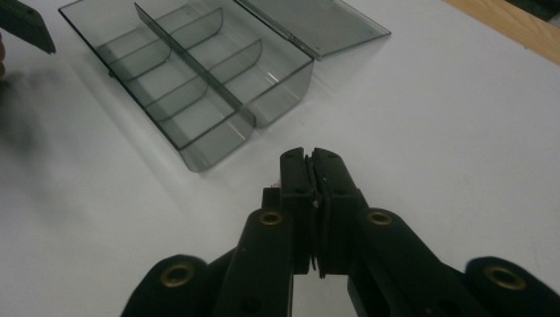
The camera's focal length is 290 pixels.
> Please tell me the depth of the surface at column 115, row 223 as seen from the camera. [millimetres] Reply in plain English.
The depth is 199 millimeters.
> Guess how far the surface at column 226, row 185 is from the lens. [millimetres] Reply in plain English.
215 millimeters.
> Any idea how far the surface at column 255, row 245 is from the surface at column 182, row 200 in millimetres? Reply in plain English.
I'd say 158 millimeters.
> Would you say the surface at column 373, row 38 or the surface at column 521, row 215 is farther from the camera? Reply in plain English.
the surface at column 373, row 38
